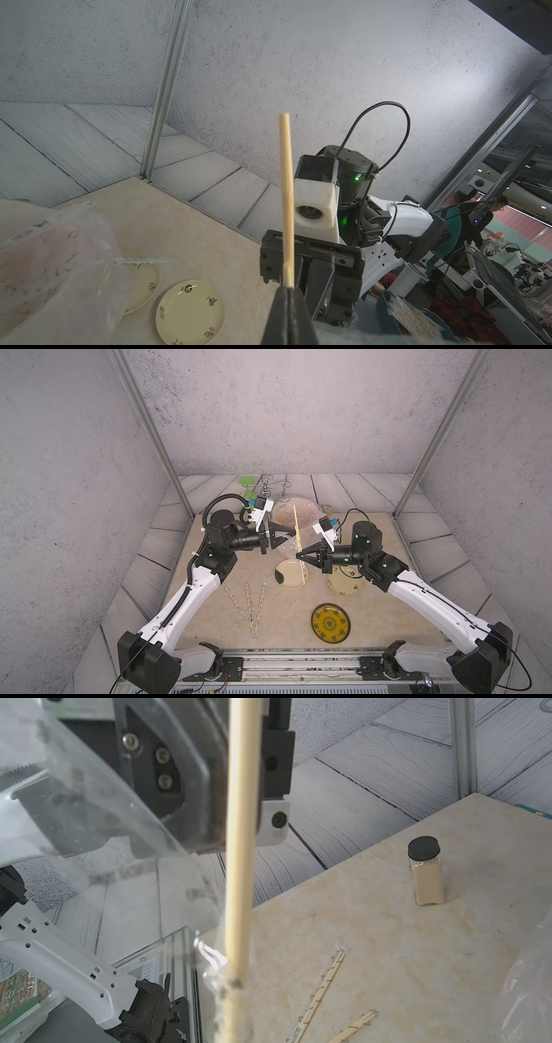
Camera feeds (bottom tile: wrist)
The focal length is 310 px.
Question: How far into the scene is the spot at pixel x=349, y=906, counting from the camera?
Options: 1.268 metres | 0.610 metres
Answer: 0.610 metres

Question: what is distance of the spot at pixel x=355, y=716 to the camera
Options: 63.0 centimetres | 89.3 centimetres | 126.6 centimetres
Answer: 63.0 centimetres

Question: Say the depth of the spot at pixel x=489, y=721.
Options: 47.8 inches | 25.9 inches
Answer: 25.9 inches

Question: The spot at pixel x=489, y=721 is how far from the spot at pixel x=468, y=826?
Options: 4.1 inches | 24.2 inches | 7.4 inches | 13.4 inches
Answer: 7.4 inches

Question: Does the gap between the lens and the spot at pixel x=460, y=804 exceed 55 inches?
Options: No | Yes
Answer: No

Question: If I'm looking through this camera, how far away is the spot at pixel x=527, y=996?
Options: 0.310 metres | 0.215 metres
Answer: 0.215 metres

